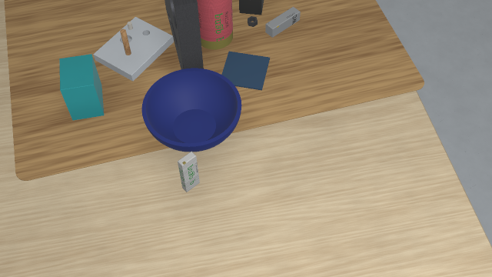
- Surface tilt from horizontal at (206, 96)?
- roughly 46°
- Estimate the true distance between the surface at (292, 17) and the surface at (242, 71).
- roughly 4.3 in
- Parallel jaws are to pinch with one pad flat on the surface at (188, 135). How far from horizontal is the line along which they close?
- roughly 90°
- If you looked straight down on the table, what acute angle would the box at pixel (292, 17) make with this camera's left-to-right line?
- roughly 41°
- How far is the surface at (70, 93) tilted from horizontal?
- roughly 90°
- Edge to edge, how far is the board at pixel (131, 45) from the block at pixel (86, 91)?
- roughly 1.1 in
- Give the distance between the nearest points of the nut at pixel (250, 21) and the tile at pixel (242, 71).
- roughly 2.1 in
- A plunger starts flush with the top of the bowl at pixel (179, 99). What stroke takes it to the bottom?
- roughly 1.6 in
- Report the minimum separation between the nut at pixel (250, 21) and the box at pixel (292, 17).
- roughly 0.7 in
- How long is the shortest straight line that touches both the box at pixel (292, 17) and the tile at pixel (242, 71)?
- roughly 1.5 in
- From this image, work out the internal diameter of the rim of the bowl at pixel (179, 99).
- roughly 4.1 in
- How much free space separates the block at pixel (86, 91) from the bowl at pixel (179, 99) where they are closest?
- roughly 2.2 in
